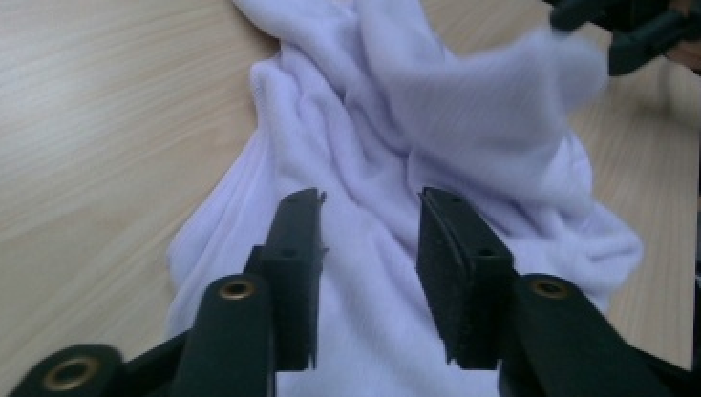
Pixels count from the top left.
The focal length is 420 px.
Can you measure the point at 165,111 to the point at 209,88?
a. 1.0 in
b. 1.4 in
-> b
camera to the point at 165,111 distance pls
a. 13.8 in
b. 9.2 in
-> b
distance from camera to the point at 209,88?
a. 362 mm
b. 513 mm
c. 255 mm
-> c
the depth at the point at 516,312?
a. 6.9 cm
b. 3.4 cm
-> a
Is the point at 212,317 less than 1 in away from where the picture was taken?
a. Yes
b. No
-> b
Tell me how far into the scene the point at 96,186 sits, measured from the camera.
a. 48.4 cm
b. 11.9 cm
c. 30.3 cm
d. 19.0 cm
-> d
